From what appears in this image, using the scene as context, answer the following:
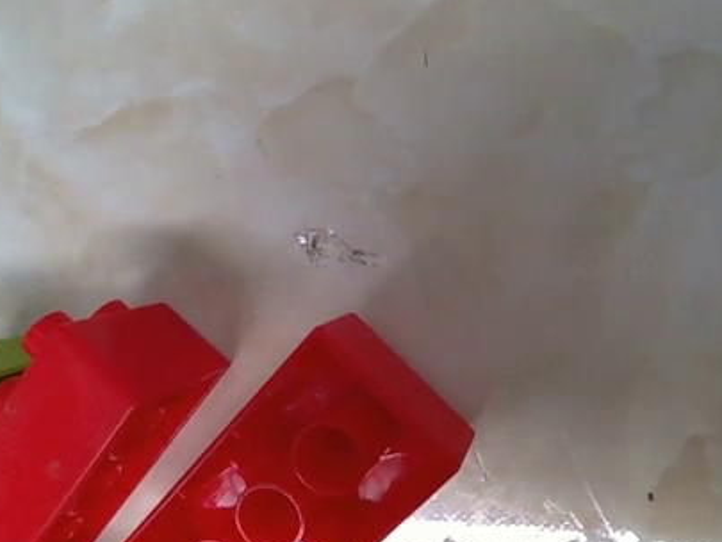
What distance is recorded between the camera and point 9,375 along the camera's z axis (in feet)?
0.463

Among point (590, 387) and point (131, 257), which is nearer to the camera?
point (590, 387)

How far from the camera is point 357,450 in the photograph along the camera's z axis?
0.365 ft

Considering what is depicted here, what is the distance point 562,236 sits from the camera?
120 millimetres

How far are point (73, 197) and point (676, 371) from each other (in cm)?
12.1

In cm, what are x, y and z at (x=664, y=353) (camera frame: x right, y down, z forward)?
(5.2, 1.4, 11.6)

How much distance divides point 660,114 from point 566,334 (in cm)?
3.9

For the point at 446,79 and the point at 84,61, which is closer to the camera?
the point at 446,79

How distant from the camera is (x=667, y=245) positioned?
11.5 centimetres

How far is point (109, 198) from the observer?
0.479ft

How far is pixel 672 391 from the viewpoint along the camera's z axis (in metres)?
0.116

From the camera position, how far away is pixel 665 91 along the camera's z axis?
0.113 meters

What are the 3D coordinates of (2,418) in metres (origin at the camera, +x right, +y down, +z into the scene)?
(-0.060, 0.025, 0.120)

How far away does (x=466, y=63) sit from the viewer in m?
0.123

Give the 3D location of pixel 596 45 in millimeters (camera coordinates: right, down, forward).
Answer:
(39, -37, 116)

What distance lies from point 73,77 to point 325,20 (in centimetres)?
5.4

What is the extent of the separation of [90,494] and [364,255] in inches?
2.59

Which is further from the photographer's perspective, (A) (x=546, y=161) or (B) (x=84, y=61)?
(B) (x=84, y=61)

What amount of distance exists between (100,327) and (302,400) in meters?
0.038

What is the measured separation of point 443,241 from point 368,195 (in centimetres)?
1.6

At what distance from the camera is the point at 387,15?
0.413ft
